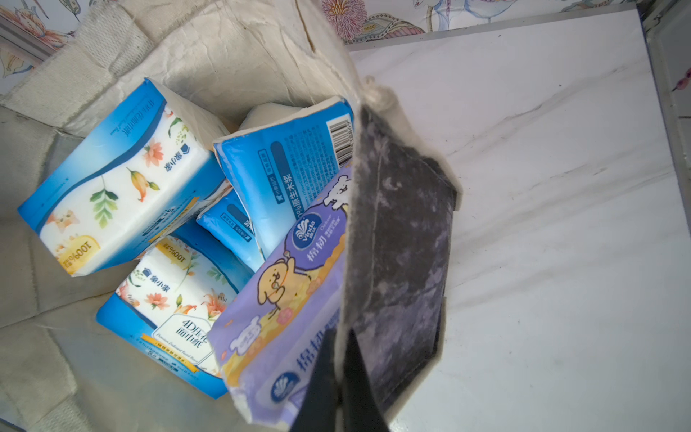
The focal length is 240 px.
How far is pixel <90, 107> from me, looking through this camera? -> 19.7 cm
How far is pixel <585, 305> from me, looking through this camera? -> 27.9 cm
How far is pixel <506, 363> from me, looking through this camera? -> 28.6 cm
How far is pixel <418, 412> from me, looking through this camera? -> 30.0 cm
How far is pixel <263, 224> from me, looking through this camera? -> 15.1 cm
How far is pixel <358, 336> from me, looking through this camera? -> 9.1 cm
